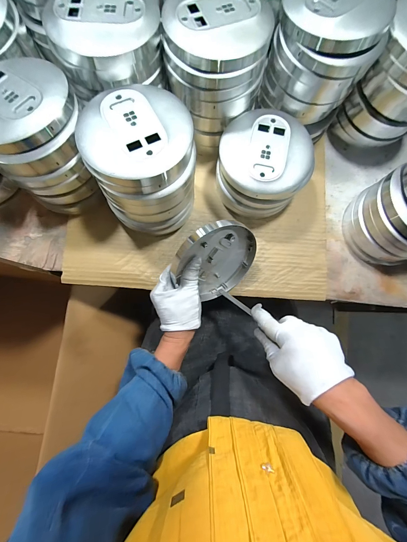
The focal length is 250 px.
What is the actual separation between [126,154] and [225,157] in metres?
0.15

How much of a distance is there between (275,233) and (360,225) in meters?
0.14

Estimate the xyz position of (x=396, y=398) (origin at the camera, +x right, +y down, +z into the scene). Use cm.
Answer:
(84.9, 56.1, 108.4)

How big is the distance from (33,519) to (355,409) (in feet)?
1.04

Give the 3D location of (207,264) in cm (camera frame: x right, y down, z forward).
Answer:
(0.6, -0.9, 37.9)

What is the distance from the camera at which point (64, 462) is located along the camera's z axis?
26.9 centimetres

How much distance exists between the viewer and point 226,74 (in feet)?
1.07

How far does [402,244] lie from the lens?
14.74 inches

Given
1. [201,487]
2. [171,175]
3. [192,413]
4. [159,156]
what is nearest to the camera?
[201,487]

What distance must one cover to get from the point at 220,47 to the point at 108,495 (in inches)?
20.61

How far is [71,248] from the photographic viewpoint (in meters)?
0.42

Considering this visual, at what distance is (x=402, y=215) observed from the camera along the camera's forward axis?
351mm

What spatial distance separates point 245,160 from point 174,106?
116mm

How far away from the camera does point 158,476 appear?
317 mm

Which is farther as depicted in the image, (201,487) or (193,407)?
(193,407)

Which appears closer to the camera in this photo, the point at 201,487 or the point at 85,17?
the point at 201,487

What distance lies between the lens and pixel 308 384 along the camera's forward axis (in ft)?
0.88

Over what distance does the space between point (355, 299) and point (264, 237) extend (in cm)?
19.1

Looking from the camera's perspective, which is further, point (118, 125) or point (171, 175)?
point (171, 175)

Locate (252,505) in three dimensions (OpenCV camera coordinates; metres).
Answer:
(0.040, 0.193, 0.203)

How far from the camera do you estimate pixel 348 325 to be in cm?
111.1

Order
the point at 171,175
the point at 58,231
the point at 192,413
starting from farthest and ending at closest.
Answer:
the point at 58,231 > the point at 192,413 > the point at 171,175

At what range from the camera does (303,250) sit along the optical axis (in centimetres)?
43.0
